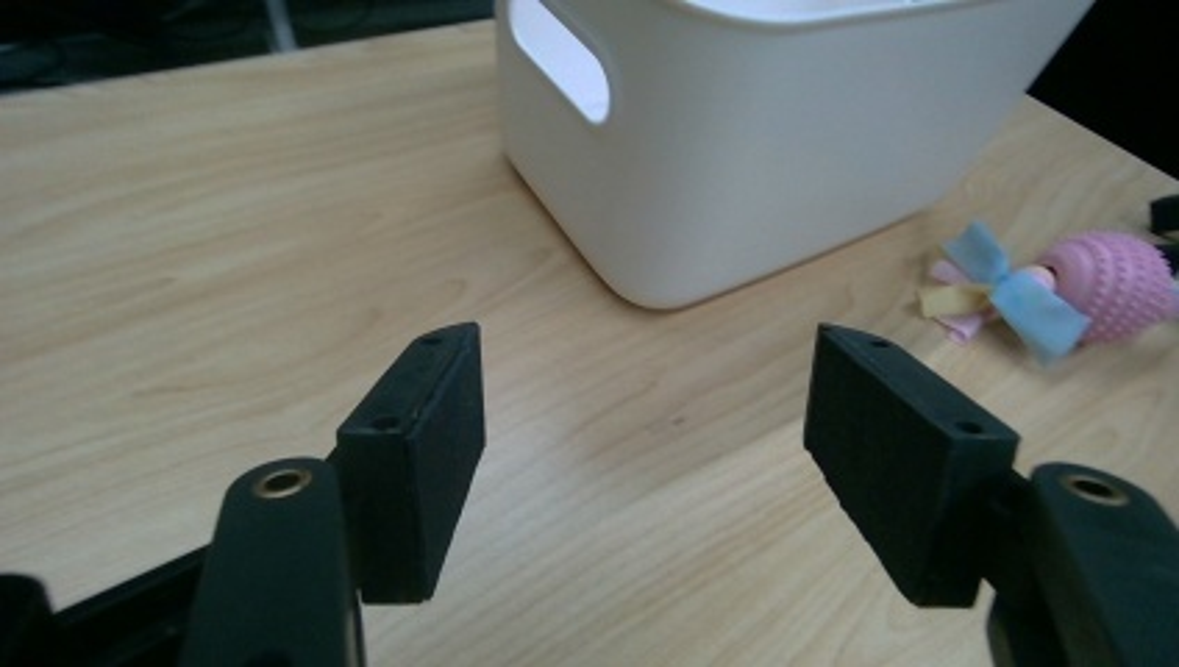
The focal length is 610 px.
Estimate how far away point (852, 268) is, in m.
0.34
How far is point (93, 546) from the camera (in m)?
0.20
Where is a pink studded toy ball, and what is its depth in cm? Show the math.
Pixel: (1116, 284)
Opposite edges: (1088, 231), (1135, 332)
Span in the image = sqrt((1135 - 1088)^2 + (332 - 231)^2) = 111 px
Real span ≈ 5.4 cm
Depth = focal length * real span / span in the image = 610 * 5.4 / 111 = 29.7 cm
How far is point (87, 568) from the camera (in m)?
0.20
